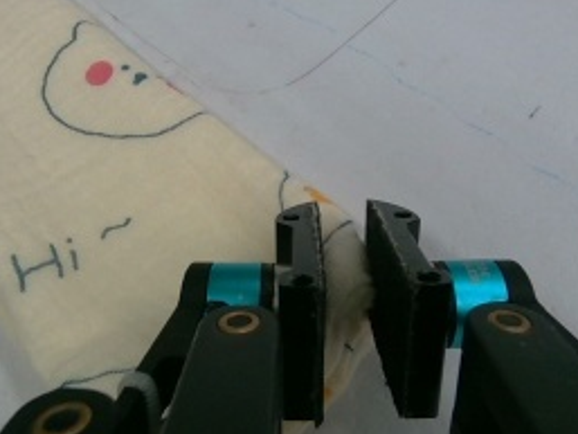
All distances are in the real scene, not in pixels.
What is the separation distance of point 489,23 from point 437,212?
0.06 metres

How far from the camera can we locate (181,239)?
0.10 m

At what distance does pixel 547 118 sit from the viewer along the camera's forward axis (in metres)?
0.12

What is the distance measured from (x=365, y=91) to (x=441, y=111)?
0.85 inches

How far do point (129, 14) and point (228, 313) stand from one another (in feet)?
0.44

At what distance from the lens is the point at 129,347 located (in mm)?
93

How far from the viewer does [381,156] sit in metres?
0.13

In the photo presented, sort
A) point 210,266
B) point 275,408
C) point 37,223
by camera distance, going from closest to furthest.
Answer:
1. point 275,408
2. point 210,266
3. point 37,223

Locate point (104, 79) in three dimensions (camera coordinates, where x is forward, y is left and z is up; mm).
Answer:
(131, 49, 37)

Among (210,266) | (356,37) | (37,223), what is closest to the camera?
(210,266)

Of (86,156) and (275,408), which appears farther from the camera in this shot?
(86,156)

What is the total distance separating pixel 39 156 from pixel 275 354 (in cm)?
8.8

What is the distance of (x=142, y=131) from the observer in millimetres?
118

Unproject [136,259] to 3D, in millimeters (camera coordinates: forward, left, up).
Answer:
(100, 31, -9)

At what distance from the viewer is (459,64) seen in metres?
0.14

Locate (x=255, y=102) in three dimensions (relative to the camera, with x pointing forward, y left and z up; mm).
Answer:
(142, 10, 33)

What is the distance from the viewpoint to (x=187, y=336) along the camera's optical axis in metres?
0.07

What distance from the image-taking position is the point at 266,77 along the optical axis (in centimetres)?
14.5

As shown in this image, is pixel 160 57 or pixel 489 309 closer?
pixel 489 309

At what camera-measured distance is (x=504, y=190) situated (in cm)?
11.8

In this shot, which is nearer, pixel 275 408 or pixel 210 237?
pixel 275 408

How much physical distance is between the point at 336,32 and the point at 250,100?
1.32 inches

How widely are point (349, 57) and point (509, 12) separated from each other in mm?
47
